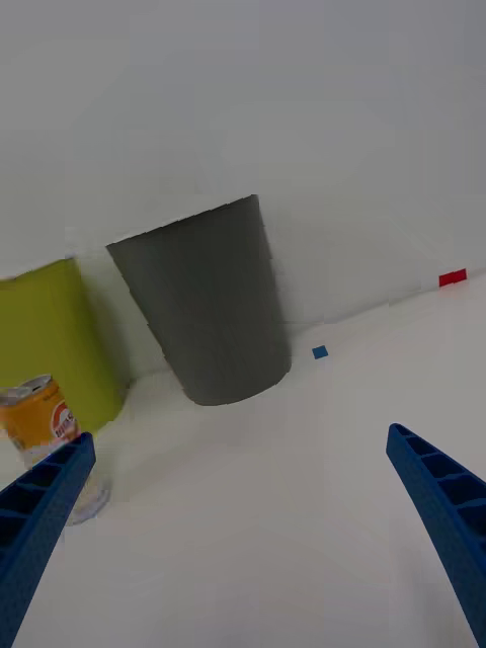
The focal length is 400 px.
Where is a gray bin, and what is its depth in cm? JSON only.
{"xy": [209, 305], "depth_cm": 44.6}
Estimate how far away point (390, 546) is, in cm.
25.0
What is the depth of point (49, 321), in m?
0.483
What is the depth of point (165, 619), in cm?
25.1
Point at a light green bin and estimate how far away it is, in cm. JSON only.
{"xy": [46, 338], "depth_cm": 48.3}
